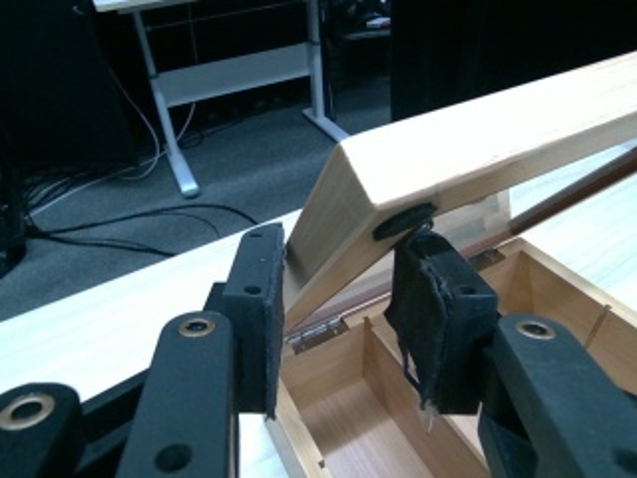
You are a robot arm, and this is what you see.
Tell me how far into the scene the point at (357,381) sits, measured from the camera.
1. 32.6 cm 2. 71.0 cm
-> 1.
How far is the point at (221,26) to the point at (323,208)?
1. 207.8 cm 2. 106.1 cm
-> 1.
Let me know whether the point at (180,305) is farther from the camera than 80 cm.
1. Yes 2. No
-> 2.
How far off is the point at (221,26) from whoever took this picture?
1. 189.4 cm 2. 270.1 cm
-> 1.
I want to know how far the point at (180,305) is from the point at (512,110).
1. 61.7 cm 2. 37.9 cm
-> 2.
